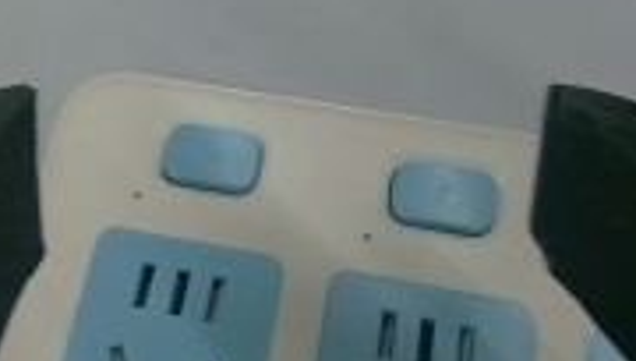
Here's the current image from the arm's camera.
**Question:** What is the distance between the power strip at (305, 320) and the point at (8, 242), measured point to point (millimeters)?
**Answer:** Just about 61 millimeters.

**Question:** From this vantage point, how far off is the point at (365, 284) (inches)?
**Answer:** The point at (365, 284) sits about 5.4 inches away.

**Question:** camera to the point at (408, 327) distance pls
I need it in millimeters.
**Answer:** 134 millimeters.

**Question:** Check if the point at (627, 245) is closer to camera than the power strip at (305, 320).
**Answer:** Yes.

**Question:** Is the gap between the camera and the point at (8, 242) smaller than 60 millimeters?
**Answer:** No.

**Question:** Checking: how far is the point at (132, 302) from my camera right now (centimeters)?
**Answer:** The point at (132, 302) sits about 13.4 centimeters away.

